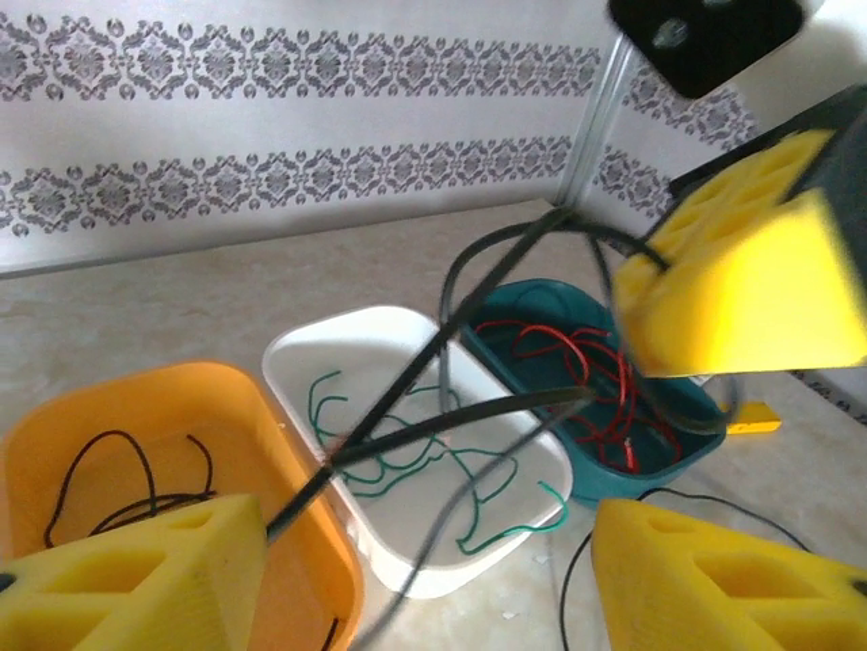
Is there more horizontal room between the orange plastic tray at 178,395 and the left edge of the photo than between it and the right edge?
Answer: no
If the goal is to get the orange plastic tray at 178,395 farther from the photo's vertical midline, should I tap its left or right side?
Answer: right
